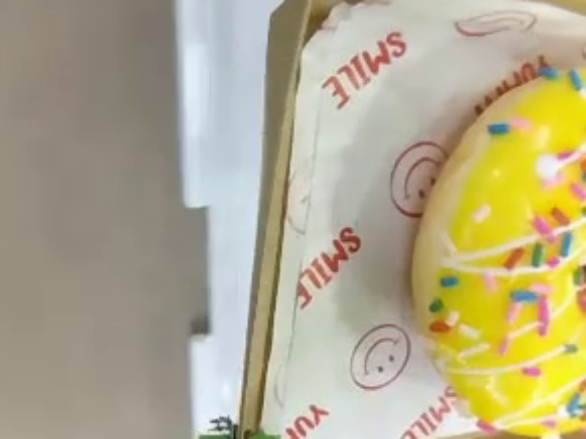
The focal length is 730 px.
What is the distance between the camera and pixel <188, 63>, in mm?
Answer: 415 mm from the camera.
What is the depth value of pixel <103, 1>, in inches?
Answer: About 16.4 in.
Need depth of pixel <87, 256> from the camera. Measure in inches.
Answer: It's roughly 19.1 in from the lens.
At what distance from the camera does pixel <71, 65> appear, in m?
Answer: Roughly 0.431 m.
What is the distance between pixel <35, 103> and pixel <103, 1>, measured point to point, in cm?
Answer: Straight line: 7.9 cm.
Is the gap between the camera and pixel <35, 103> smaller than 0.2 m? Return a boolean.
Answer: False
